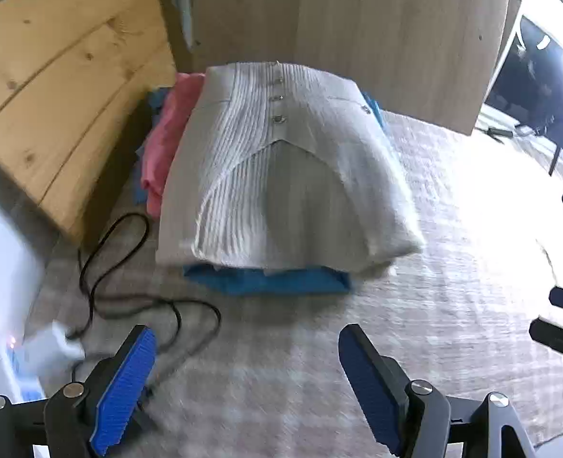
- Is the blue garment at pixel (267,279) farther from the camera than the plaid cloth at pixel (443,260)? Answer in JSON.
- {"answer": false}
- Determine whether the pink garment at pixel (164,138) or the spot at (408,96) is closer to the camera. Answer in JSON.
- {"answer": "pink garment at pixel (164,138)"}
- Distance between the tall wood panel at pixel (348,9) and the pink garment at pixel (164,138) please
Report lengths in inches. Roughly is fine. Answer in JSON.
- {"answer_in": 13}
